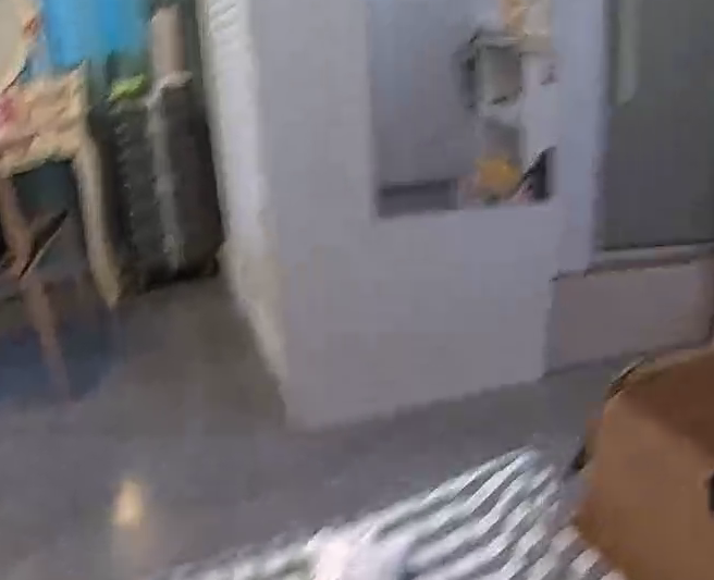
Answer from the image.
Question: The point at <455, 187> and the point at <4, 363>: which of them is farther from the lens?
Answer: the point at <4, 363>

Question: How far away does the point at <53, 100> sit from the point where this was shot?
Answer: 7.3 ft

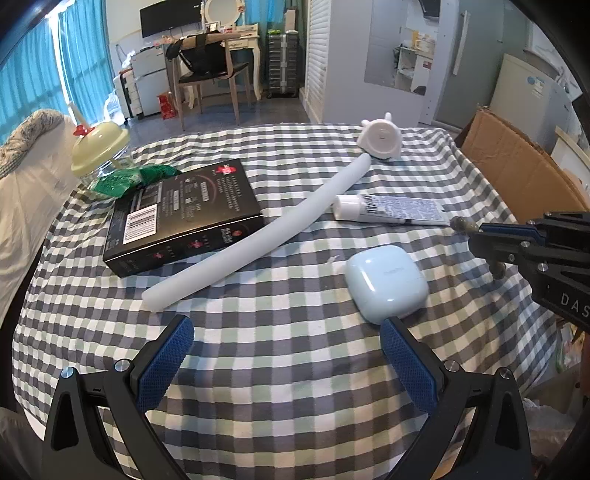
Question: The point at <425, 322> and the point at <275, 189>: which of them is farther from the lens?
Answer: the point at <275, 189>

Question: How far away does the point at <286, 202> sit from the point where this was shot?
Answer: 0.6 ft

